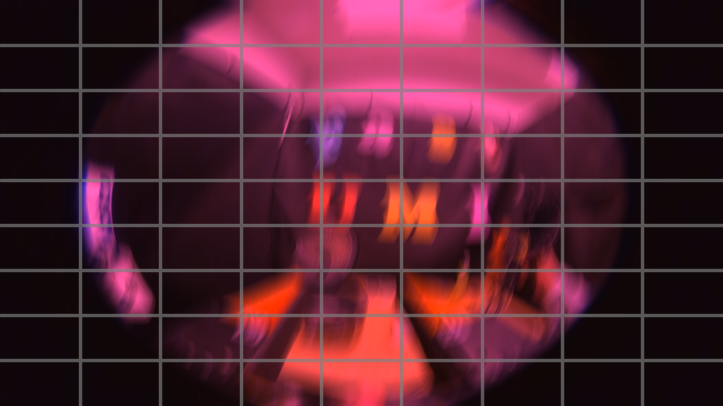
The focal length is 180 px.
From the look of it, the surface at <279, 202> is 1105 mm from the camera.
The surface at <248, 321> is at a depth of 64 mm.
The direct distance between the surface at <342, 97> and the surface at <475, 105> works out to 1541 mm.
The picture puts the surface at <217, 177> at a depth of 735 mm.
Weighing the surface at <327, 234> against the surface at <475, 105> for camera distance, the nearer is the surface at <327, 234>.
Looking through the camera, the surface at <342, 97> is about 1783 mm away.
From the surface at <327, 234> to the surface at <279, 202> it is 738 mm.
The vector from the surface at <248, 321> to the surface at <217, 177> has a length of 1003 mm.
